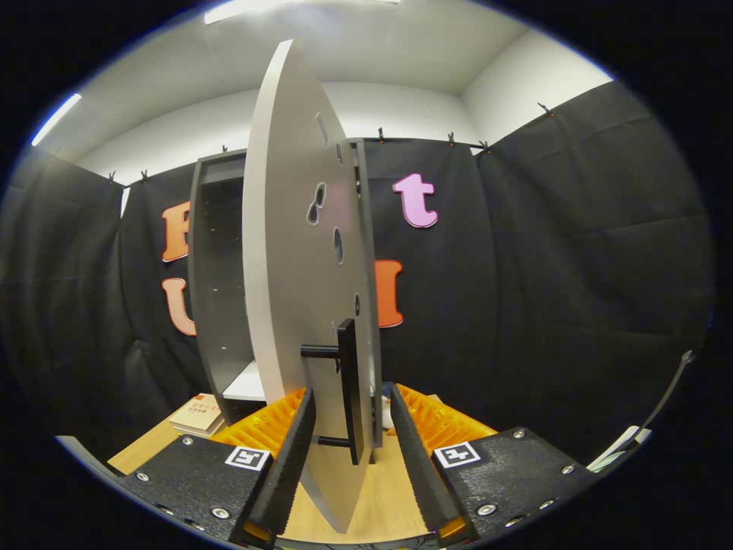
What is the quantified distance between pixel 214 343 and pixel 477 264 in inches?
43.85

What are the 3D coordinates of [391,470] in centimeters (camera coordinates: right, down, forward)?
(7.7, 58.3, 45.5)

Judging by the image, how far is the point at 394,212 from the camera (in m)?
1.08

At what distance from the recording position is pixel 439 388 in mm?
1063

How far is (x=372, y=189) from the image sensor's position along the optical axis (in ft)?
3.55

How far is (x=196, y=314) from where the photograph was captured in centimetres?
44.3

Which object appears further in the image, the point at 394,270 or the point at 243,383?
the point at 394,270

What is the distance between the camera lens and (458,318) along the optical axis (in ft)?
3.58

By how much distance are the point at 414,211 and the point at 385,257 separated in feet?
0.94

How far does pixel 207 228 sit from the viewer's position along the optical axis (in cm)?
51.2

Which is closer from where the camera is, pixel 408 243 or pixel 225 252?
pixel 225 252

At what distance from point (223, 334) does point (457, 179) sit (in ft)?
4.12

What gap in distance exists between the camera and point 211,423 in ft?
1.73

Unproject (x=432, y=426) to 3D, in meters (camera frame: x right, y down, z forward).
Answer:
(0.032, 0.081, 0.094)

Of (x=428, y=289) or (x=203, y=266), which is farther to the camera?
(x=428, y=289)

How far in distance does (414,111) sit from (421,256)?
1113mm

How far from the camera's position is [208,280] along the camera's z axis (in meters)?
0.51

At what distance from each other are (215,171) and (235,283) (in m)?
0.38

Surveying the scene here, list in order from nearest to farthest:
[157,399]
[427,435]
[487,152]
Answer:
[427,435] → [157,399] → [487,152]

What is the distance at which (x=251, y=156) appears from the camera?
0.14 metres

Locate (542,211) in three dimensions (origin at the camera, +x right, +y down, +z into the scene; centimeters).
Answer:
(73.5, -31.1, 82.4)

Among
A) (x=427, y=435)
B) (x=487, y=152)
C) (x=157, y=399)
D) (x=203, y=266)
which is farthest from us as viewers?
(x=487, y=152)

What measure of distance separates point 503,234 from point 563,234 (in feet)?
1.18
